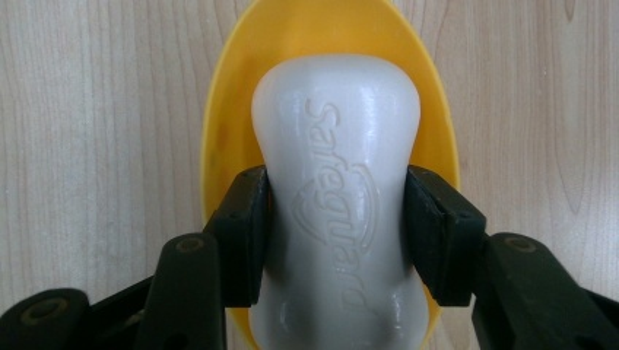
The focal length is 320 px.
(1) Find how much deeper point <570, 218> is than the smooth white soap bar at <336, 203> in this image.
1) 0.082 metres 2) 0.045 metres
Solution: 1)
(2) Report the depth value at point <168, 111>.
1) 0.083 metres 2) 0.141 metres 3) 0.242 metres
Solution: 2)
(3) checking depth order, point <405, 118> or point <21, 215> nearer the camera?
1) point <21, 215> 2) point <405, 118>
Solution: 2)
(4) Let me know the depth of point <22, 83>.
1) 0.136 metres 2) 0.067 metres
Solution: 1)
(5) Tell me how far it is between point <570, 218> and the smooth white soap bar at <336, 203>.
1) 0.256 metres 2) 0.151 metres 3) 0.089 metres
Solution: 2)
